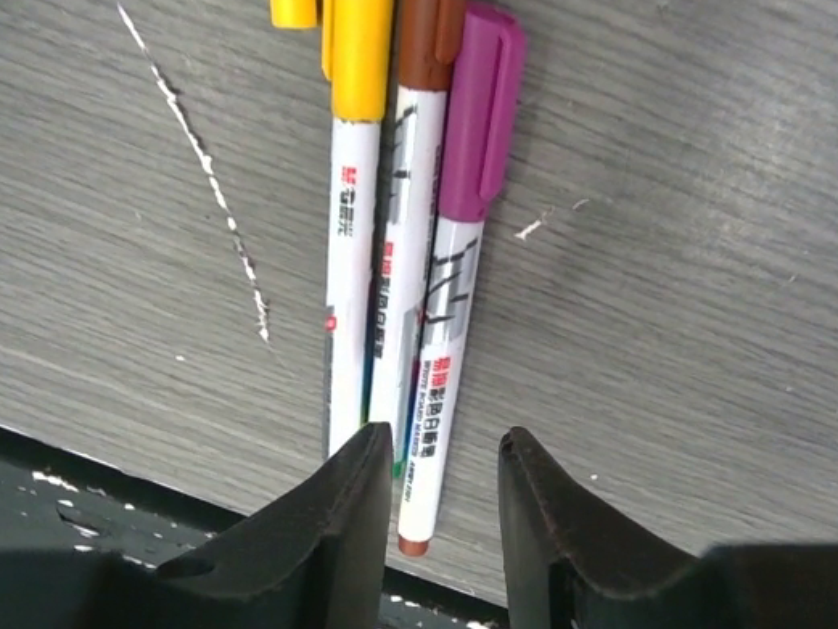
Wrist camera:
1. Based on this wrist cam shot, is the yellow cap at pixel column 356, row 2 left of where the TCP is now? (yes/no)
yes
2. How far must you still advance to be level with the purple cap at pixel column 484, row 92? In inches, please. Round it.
2 inches
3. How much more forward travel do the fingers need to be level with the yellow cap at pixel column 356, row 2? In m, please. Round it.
0.05 metres
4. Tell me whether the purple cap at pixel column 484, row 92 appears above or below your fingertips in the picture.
above
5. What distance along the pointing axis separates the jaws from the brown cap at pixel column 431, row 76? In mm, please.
46 millimetres
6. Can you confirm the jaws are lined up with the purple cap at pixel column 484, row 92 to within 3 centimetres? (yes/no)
no
